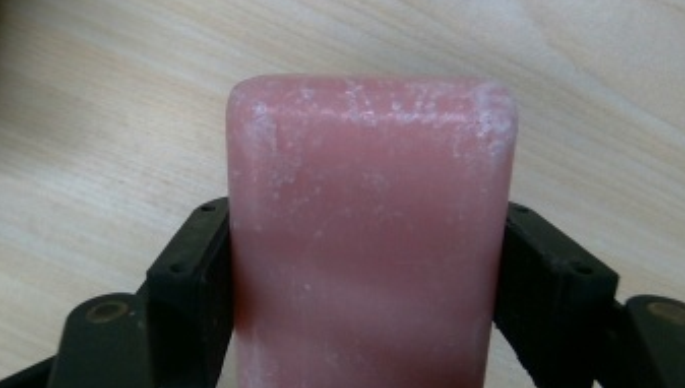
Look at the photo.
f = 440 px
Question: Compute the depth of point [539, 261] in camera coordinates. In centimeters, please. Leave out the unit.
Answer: 7.5

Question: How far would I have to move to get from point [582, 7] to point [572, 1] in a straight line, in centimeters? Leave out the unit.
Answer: 0.4

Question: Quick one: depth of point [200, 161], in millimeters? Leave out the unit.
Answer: 150

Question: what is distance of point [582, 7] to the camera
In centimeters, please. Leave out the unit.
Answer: 13.8

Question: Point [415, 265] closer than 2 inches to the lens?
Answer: no

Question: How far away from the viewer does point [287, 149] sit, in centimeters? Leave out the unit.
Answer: 6.7

